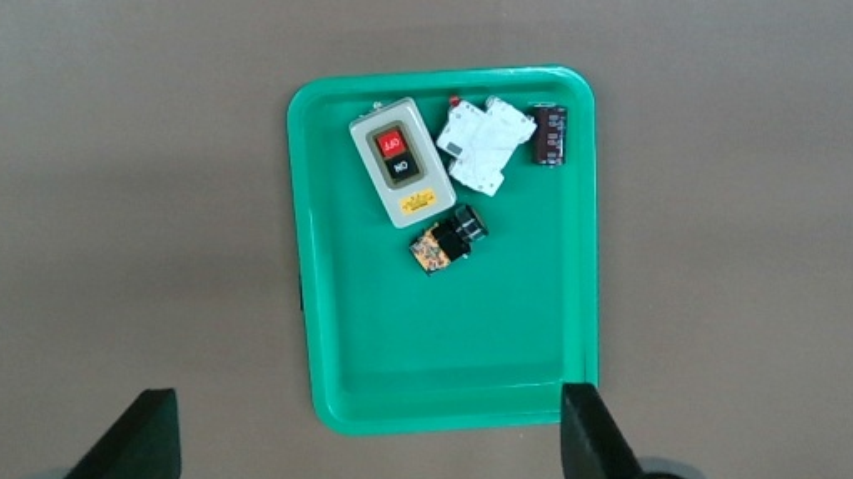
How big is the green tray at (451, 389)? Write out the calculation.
Physical size ≈ 33.2 cm
Edge pixels: (437, 70), (461, 428)
Size in the image = √((461 − 437)² + (428 − 70)²) = 359 px
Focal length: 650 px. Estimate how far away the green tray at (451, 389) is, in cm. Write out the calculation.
Distance from the camera = focal length × physical size / size in the image = 650 × 33.2 / 359 = 60.1 cm
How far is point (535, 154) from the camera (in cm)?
56.6
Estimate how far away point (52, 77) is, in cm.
56.9
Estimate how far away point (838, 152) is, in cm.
59.0
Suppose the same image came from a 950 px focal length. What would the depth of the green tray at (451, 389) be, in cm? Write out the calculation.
Distance from the camera = focal length × physical size / size in the image = 950 × 33.2 / 359 = 87.9 cm
